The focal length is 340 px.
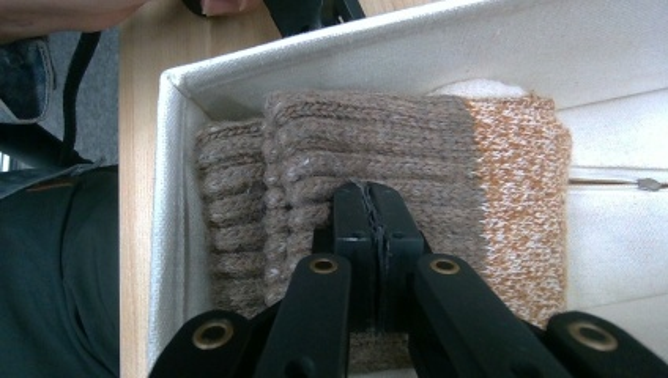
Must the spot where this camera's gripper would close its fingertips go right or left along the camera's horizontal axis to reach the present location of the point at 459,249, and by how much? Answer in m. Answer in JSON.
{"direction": "right", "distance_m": 0.032}

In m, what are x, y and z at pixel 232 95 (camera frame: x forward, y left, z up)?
(0.109, 0.032, 0.030)

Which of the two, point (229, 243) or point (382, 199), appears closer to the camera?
point (382, 199)

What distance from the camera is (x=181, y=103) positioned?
0.100 metres

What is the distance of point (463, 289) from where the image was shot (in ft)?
0.211

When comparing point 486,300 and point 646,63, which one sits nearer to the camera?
point 486,300

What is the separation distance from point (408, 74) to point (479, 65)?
27mm

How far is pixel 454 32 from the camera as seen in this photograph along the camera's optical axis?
106 mm

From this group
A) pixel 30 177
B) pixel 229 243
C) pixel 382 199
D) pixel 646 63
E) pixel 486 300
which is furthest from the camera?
pixel 30 177

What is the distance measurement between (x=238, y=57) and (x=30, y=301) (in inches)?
9.96

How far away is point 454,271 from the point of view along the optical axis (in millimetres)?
70

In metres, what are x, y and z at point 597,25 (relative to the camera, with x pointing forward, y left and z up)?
(0.116, -0.091, 0.056)

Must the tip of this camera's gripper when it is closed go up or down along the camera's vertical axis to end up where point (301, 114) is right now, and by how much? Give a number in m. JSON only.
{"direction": "up", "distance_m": 0.033}

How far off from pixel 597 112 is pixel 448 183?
11.9cm

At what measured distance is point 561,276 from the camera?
11.3 cm

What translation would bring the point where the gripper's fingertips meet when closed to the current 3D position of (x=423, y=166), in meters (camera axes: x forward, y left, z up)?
(0.005, -0.022, 0.016)

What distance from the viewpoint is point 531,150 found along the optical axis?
116mm

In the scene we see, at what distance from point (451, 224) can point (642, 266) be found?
0.116m

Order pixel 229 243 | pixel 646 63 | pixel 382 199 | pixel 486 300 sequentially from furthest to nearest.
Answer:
pixel 646 63 > pixel 229 243 > pixel 382 199 > pixel 486 300

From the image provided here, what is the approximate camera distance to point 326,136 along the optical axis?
114 mm

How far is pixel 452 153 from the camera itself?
11.8cm

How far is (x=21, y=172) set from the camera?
32.5 centimetres

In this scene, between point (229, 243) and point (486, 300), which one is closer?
point (486, 300)

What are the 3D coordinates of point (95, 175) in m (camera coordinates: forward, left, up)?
(0.316, 0.221, 0.013)

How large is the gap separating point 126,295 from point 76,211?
0.127m

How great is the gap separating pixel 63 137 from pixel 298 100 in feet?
1.267

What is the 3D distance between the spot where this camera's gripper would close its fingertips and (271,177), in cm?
3.2
